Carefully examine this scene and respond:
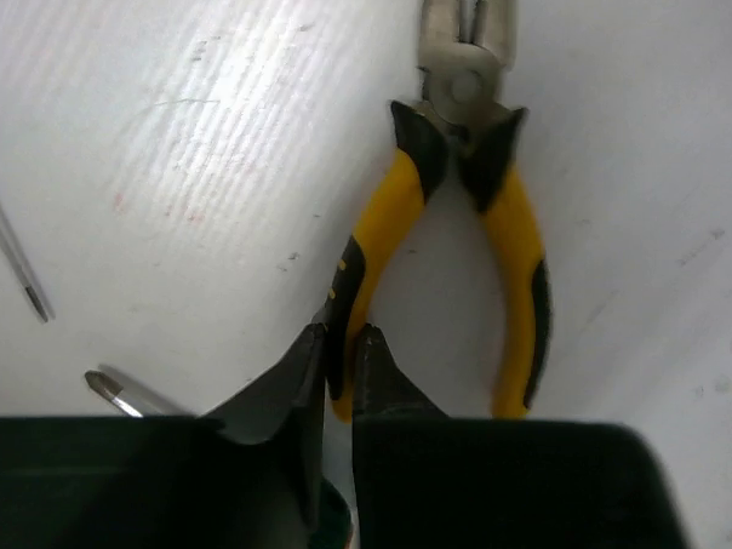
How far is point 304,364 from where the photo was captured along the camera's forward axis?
10.9 centimetres

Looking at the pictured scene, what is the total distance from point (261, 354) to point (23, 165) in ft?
0.28

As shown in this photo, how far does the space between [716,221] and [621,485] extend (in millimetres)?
149

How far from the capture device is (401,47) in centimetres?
12.5

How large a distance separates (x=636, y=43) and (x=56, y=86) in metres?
0.15

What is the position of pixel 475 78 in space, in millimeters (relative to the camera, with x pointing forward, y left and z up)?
(118, -27, 48)

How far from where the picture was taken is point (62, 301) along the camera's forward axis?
14.4 cm

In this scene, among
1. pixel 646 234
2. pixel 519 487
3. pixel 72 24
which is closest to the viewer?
pixel 519 487

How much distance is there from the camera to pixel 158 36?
122 mm

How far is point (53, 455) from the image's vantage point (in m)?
0.03

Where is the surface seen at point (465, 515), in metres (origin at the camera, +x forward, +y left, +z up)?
(0.029, -0.006, -0.015)

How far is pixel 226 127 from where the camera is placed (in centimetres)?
13.0

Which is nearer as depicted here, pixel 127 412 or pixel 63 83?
pixel 63 83

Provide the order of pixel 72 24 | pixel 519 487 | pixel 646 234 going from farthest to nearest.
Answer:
pixel 646 234 > pixel 72 24 > pixel 519 487

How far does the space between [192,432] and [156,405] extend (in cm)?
13.3

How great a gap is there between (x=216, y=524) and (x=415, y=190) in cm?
9.3

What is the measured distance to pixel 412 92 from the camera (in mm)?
129

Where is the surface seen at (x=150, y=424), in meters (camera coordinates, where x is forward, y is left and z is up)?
(0.035, 0.016, -0.011)

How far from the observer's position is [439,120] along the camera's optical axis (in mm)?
123

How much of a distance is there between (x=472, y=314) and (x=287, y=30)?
0.317 feet

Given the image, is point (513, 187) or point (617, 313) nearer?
point (513, 187)

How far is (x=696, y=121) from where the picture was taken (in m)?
0.13
